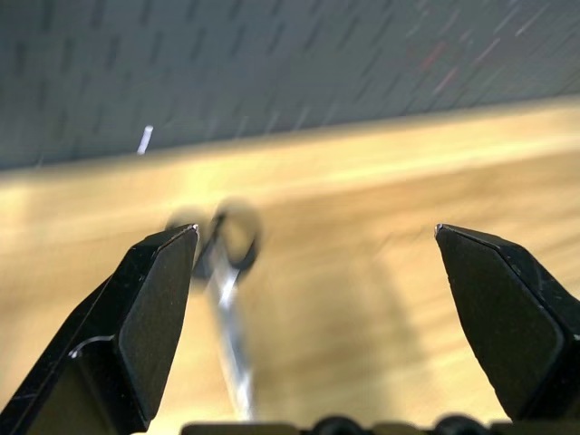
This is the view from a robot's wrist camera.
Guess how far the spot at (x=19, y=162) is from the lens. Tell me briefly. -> In camera coordinates, the spot at (x=19, y=162) has a depth of 25.8 centimetres.
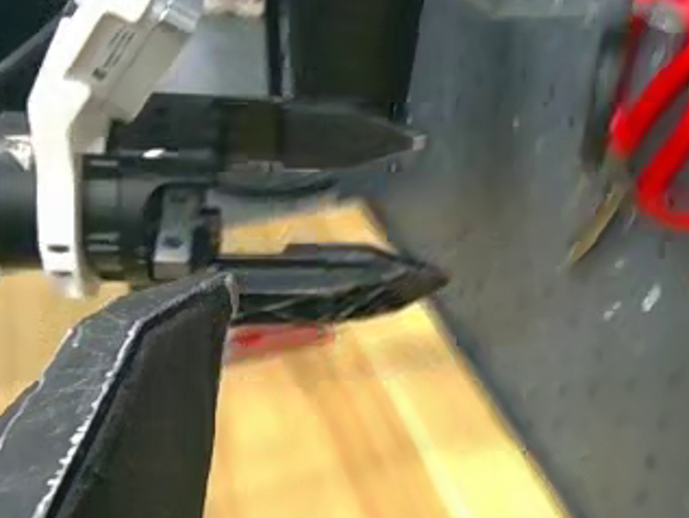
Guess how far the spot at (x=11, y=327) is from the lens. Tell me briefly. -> In camera coordinates, the spot at (x=11, y=327) has a depth of 58.1 centimetres.
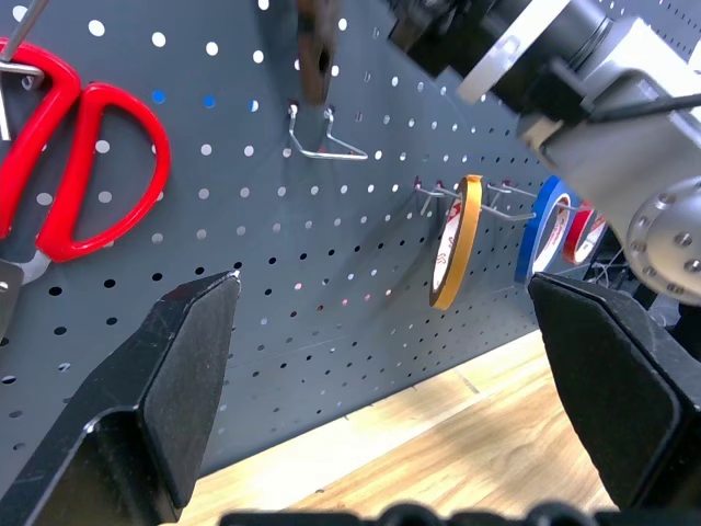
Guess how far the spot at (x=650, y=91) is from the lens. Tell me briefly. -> In camera coordinates, the spot at (x=650, y=91) has a depth of 16.9 centimetres.
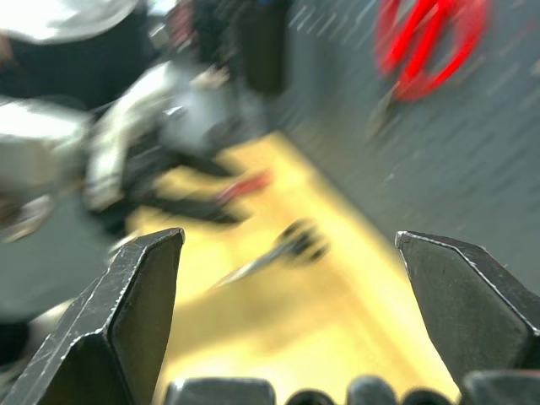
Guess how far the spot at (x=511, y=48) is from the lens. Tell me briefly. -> In camera coordinates, the spot at (x=511, y=48) has a depth of 20.5 centimetres.
